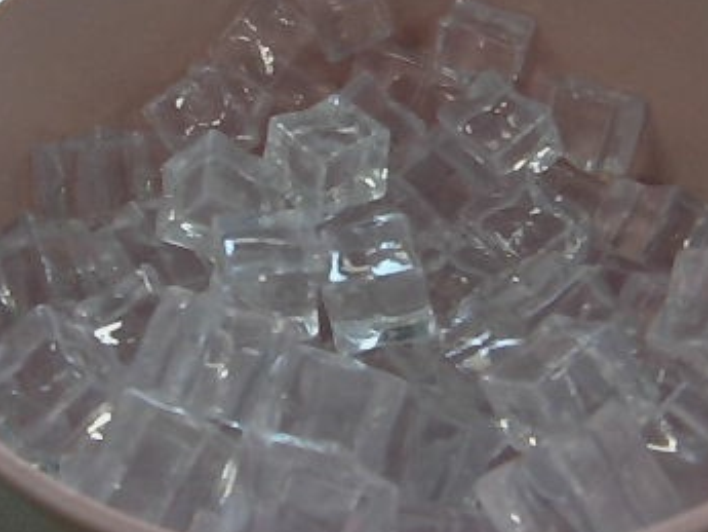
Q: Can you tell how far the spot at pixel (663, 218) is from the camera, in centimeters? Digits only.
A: 23.0
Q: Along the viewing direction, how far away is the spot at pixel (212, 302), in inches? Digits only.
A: 7.9
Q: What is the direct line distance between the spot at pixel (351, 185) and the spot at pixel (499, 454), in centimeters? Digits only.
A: 7.6
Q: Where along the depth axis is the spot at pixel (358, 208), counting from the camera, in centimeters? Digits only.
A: 23.4
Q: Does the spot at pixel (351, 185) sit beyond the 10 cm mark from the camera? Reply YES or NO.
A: YES
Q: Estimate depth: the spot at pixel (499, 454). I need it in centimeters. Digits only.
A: 19.4
